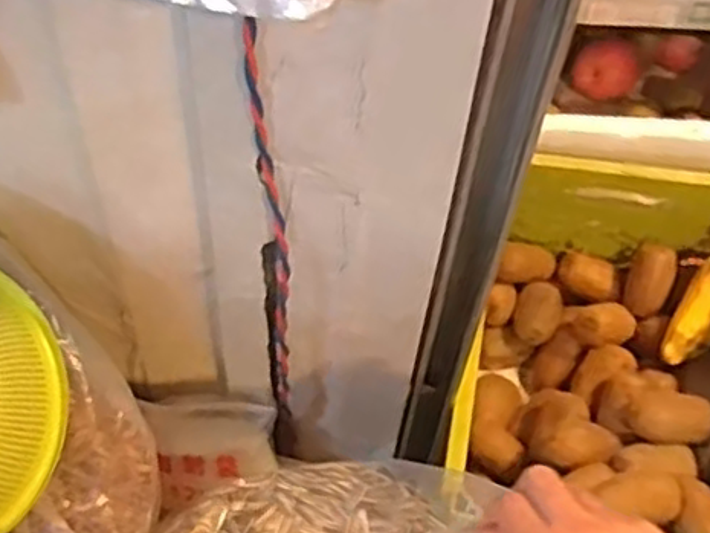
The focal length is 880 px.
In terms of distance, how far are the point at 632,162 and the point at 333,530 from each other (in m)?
0.509

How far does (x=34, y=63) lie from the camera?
0.534 meters

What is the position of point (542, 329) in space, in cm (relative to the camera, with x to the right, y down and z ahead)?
(20.2, 6.9, 100.1)

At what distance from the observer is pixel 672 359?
95.7 centimetres

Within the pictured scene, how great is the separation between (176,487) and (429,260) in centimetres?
36.2

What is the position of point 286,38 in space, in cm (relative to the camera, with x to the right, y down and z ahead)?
(-3.7, -12.1, 47.3)

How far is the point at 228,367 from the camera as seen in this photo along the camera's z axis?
78.4 centimetres

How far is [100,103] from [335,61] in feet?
0.540

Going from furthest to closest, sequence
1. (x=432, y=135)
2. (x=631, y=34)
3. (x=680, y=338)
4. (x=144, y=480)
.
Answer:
1. (x=631, y=34)
2. (x=680, y=338)
3. (x=144, y=480)
4. (x=432, y=135)

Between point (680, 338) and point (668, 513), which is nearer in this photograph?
point (668, 513)

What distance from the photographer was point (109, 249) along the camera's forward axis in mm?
698

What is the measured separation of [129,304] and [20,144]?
0.210 m

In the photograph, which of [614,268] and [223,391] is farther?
[614,268]

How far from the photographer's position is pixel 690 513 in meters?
0.811

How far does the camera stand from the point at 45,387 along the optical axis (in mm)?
564

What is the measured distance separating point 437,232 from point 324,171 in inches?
3.45

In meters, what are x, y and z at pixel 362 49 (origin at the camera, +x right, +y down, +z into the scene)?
(0.003, -0.114, 0.473)

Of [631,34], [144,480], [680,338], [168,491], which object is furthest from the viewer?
[631,34]

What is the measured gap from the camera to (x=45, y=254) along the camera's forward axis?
699mm

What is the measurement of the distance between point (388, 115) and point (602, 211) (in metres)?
0.582

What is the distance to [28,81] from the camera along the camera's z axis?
0.547 m

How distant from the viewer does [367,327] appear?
69.7cm

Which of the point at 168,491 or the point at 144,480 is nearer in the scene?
the point at 144,480
